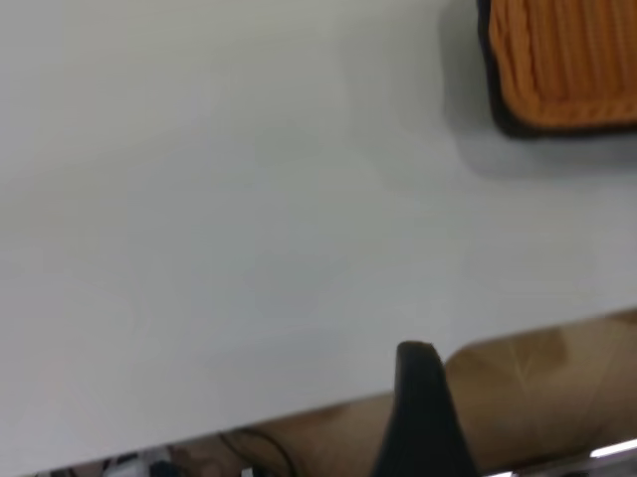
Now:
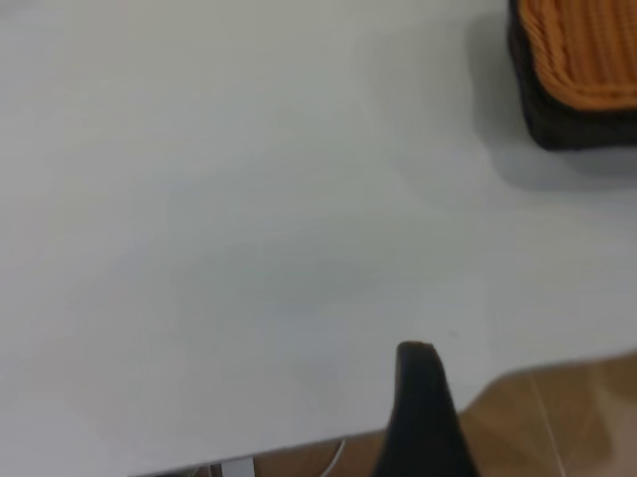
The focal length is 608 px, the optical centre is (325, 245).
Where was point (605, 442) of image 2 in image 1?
[560, 351]
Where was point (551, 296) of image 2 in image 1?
[509, 283]
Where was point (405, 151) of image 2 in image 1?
[377, 143]
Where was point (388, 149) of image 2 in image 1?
[361, 141]
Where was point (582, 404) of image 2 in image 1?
hidden
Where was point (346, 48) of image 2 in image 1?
[318, 31]
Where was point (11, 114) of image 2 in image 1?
out of view
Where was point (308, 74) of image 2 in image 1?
[280, 60]
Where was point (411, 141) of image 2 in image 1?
[383, 132]
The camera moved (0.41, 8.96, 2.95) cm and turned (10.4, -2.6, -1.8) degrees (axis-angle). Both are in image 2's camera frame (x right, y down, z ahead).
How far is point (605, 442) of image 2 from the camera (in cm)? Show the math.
Same point in image 1: (560, 351)
Lens distortion: small
With the camera's turn undone = (560, 351) rotated by (-10.4, 2.6, 1.8) degrees = (600, 482)
Disparity in y = 482 - 442 = 40 px
Pixels from centre = 482 - 245 = 237 px
Depth = (focal length · move down - pixels from centre · move ahead) / disparity = (608 · 8.96 - 237 · 2.95) / 40 = (5447.68 - 699.15) / 40 = 4748.53 / 40 = 118.7 cm
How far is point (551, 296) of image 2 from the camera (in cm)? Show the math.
Same point in image 1: (509, 283)
Lens distortion: small
With the camera's turn undone = (509, 283) rotated by (-10.4, 2.6, 1.8) degrees = (542, 404)
Disparity in y = 404 - 296 = 108 px
Pixels from centre = 404 - 245 = 159 px
Depth = (focal length · move down - pixels from centre · move ahead) / disparity = (608 · 8.96 - 159 · 2.95) / 108 = (5447.68 - 469.05) / 108 = 4978.63 / 108 = 46.1 cm
